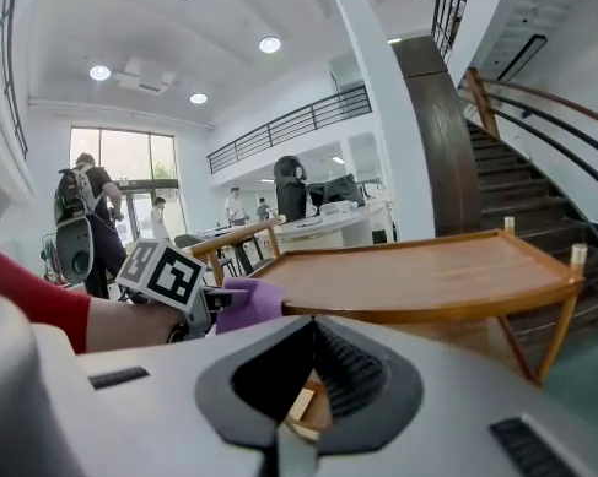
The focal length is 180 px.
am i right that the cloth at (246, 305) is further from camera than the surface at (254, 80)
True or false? false
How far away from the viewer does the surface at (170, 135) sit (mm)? 4891 mm
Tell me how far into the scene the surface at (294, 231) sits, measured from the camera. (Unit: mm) 570 mm
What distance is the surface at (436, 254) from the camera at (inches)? 12.0 in
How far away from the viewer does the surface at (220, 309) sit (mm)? 276 mm
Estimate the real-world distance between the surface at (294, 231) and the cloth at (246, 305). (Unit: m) 0.305 m
